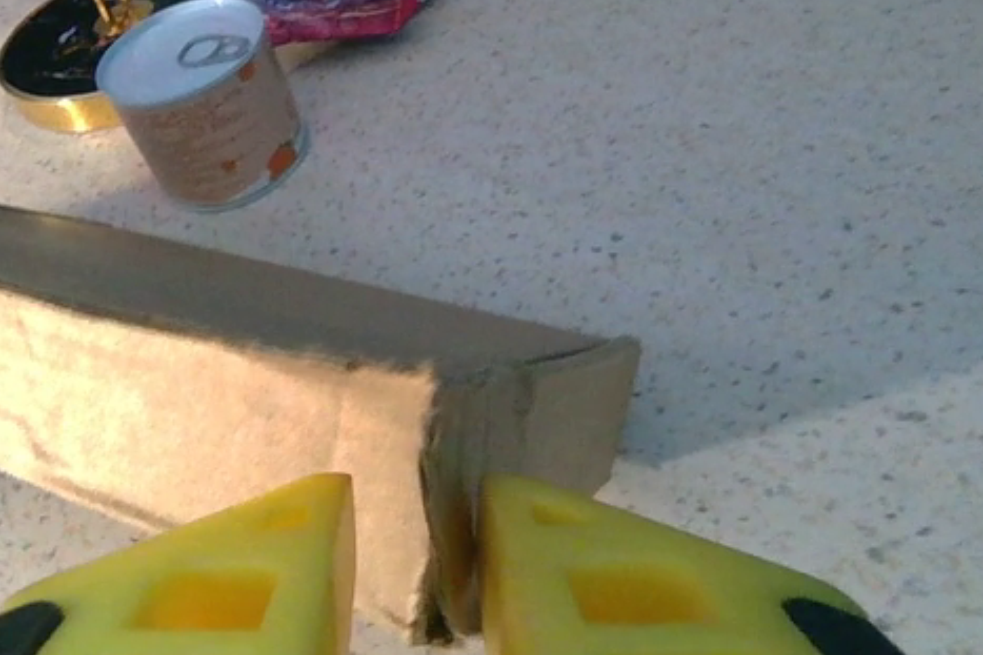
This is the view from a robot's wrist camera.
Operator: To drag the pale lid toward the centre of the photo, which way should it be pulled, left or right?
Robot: right
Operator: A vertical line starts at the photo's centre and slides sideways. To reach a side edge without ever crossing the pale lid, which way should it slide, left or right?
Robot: right
